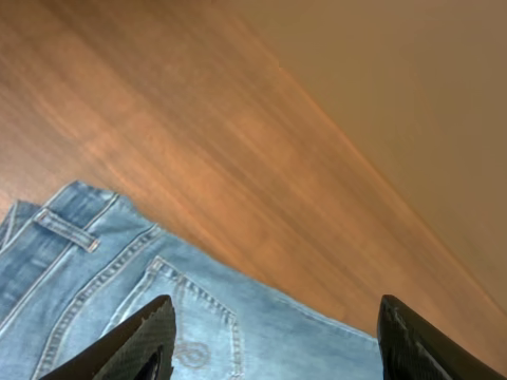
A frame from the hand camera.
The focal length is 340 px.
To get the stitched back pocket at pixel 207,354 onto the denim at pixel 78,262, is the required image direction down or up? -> up
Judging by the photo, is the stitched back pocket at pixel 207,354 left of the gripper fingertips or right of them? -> left
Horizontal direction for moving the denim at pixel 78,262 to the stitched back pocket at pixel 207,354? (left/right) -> right
